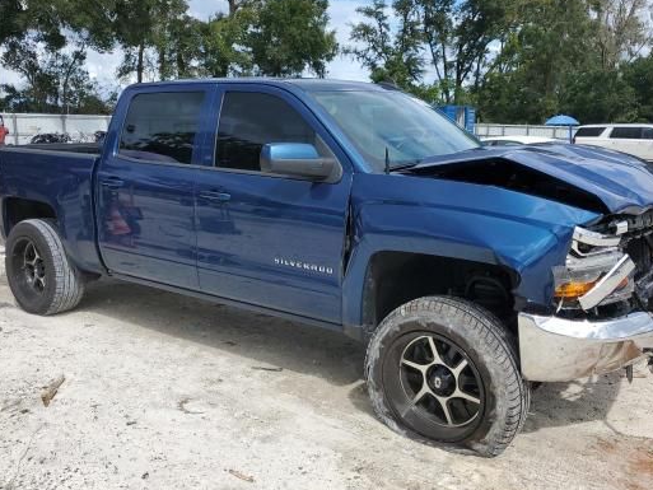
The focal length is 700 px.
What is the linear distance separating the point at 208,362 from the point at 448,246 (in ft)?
7.13

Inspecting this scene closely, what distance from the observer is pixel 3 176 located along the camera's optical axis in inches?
232

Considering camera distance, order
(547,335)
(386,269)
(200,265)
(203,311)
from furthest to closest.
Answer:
(203,311) → (200,265) → (386,269) → (547,335)

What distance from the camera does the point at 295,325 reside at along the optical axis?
18.6 feet

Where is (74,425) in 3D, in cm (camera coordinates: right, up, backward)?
(-139, -100, -384)

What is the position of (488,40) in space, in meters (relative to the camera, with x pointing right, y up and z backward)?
(10.08, 12.77, -43.93)

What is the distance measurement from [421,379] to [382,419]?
1.13 feet

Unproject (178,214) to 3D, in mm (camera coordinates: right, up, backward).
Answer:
(-977, 202, -4626)

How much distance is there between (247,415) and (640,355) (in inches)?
83.0

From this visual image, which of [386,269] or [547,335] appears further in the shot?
[386,269]

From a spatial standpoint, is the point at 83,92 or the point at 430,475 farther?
the point at 83,92

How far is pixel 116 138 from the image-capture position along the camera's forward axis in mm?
5136

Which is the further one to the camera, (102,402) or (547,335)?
(102,402)

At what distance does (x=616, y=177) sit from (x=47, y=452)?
3.21 metres

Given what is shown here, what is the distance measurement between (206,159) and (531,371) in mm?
2419

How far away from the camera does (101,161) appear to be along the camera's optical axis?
5.14 meters

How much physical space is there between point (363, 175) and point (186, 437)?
1.69 m

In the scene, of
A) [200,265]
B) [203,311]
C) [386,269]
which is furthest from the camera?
[203,311]

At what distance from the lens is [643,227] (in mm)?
3336

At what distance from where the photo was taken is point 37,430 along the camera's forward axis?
3.78 metres

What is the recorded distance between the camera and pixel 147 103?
5.01 meters

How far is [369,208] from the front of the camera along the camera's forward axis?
3.69 m

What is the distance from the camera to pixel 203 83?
184 inches
